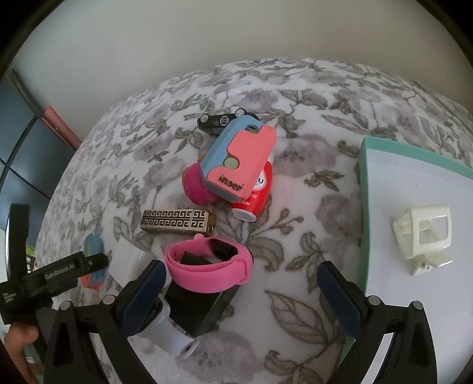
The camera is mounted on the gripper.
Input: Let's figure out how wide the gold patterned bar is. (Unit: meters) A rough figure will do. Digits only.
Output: 0.02
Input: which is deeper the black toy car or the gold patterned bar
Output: black toy car
